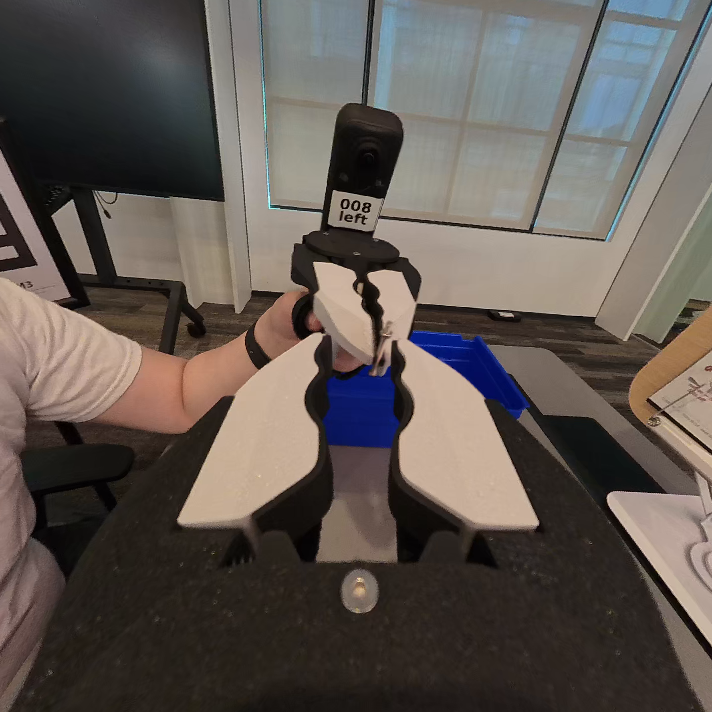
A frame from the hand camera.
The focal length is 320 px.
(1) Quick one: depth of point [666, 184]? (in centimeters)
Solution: 259.1cm.
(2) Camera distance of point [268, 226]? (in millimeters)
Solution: 2710mm.
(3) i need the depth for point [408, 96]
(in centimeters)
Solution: 239.9cm.
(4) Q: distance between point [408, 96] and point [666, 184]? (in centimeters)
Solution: 218.0cm.
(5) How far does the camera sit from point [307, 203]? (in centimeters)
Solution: 270.5cm.
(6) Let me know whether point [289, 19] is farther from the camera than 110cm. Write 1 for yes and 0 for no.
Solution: 1
